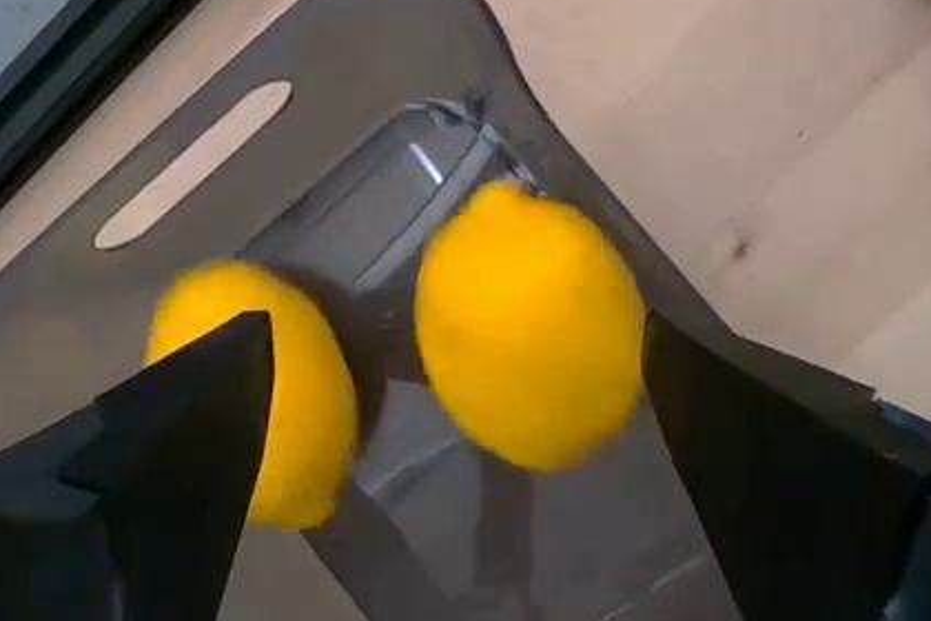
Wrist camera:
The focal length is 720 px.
**How wide is the lemon at 528,304 from the gripper's point of view? Answer in inches. A rough figure will do.**
roughly 2 inches

